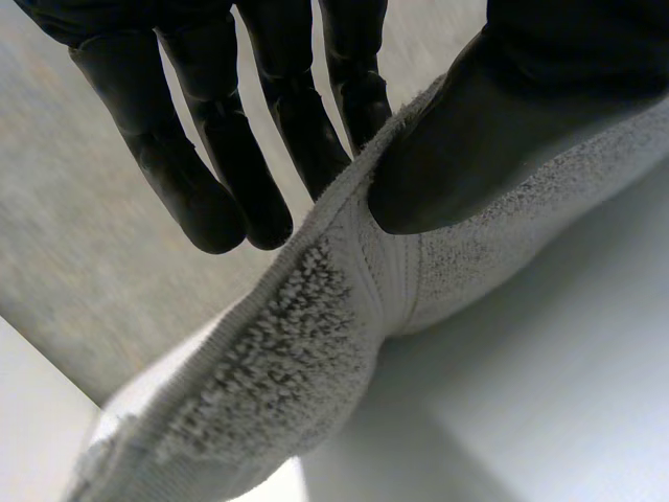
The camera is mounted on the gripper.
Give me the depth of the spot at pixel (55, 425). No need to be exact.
21 inches.

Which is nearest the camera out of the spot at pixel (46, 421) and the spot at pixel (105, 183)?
The spot at pixel (46, 421).

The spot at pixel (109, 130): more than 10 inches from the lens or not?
Yes.

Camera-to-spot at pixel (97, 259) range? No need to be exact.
25 inches.

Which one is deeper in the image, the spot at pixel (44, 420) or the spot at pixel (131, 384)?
The spot at pixel (131, 384).

